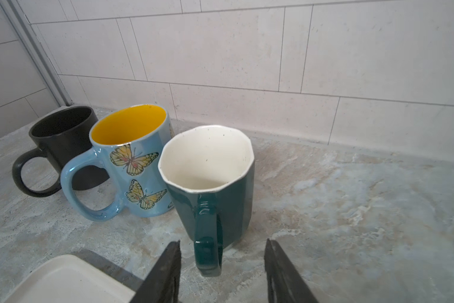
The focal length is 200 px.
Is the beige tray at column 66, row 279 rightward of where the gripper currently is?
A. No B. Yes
A. No
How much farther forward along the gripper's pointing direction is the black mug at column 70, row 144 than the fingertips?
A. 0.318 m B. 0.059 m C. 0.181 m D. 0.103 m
C. 0.181 m
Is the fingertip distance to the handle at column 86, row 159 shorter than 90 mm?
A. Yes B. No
B. No
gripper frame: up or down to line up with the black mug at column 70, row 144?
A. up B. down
B. down
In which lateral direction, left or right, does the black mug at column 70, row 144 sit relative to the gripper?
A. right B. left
B. left
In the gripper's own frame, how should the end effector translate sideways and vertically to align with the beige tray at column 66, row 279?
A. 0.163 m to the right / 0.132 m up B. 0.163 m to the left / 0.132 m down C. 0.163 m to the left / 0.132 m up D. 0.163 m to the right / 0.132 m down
B. 0.163 m to the left / 0.132 m down
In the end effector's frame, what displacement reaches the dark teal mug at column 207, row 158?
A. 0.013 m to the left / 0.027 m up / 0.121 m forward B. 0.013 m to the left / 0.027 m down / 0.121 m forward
B. 0.013 m to the left / 0.027 m down / 0.121 m forward
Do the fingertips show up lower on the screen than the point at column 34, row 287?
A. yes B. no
B. no
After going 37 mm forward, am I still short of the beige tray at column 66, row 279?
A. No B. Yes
B. Yes
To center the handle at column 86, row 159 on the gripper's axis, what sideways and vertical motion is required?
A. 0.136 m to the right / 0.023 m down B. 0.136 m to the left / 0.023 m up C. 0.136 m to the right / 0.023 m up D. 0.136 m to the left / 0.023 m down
D. 0.136 m to the left / 0.023 m down
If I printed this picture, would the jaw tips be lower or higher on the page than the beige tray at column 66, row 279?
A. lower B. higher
B. higher
